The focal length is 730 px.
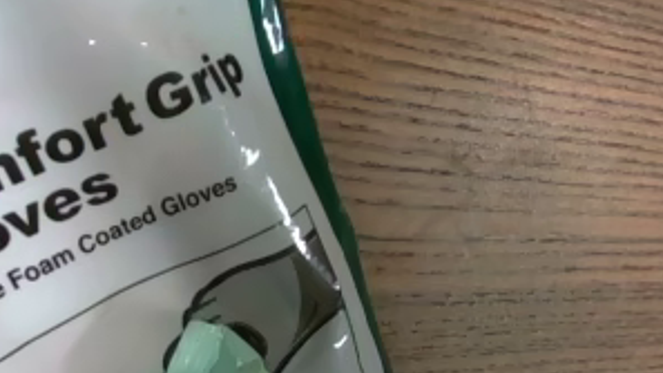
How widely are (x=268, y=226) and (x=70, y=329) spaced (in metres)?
0.045

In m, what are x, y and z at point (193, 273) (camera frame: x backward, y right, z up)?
(-0.150, -0.029, -0.018)

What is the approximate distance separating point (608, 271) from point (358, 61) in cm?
7.5

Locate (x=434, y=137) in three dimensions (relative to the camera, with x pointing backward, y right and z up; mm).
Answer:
(-127, 18, 8)

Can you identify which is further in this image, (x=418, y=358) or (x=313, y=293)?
(x=313, y=293)

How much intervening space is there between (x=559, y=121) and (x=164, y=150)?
0.076 m

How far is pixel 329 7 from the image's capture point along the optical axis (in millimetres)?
113

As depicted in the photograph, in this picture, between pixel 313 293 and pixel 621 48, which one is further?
pixel 313 293

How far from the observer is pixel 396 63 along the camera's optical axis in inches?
4.75

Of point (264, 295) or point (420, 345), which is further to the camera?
point (264, 295)

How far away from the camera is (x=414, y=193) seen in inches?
5.01

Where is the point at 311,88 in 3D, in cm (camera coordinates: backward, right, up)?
(-11.4, -0.3, 1.5)

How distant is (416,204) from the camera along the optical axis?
0.128 m

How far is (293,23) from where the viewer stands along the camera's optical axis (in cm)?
11.1

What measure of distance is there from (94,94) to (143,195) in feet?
0.071

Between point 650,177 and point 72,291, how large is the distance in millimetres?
120

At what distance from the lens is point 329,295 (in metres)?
0.165

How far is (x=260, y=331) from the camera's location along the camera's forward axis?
15.9 cm

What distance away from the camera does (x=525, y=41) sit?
5.19 inches

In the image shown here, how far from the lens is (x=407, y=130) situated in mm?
124
